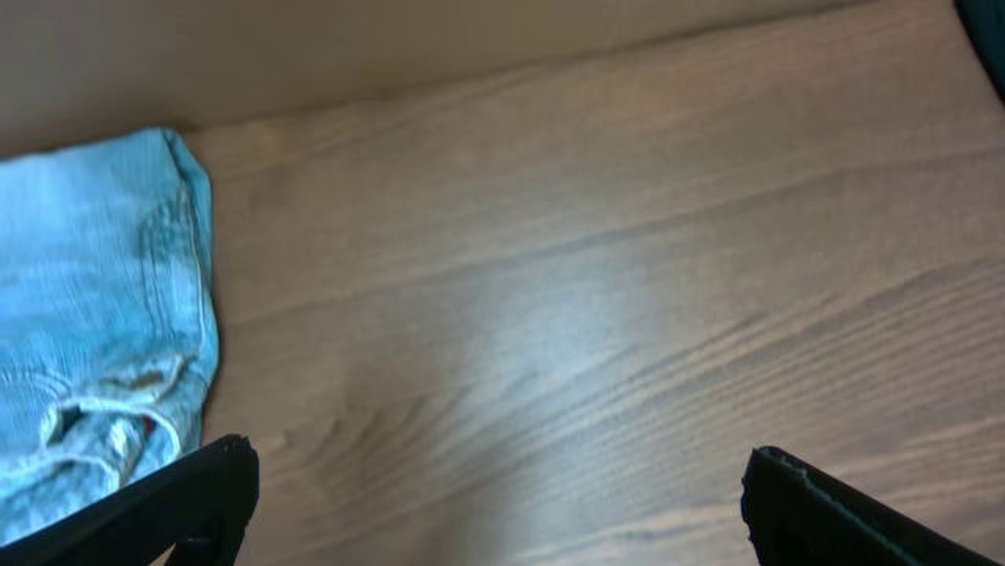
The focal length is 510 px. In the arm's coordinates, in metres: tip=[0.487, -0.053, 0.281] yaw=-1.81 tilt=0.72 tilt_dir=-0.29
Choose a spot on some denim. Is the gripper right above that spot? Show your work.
Denim: at (110, 343)
Where the gripper would land: (481, 433)
Offset right in the image ≈ -0.250 m
Offset up in the image ≈ 0.054 m
Image right, in the arm's axes = (cos(yaw), sin(yaw)) = (cos(-1.81), sin(-1.81)) = (-0.237, -0.972)
Image up, in the arm's axes = (-sin(yaw), cos(yaw)) = (0.972, -0.237)
Move = offset right · image right + offset up · image up = -0.250 · (-0.237, -0.972) + 0.054 · (0.972, -0.237) = (0.112, 0.230) m
Target = tip + move = (0.487, -0.053) + (0.112, 0.230) = (0.599, 0.177) m
Length of the move = √(0.112² + 0.230²) = 0.256 m
Lined up (within 0.02 m)? 0.256 ≥ 0.02, so no
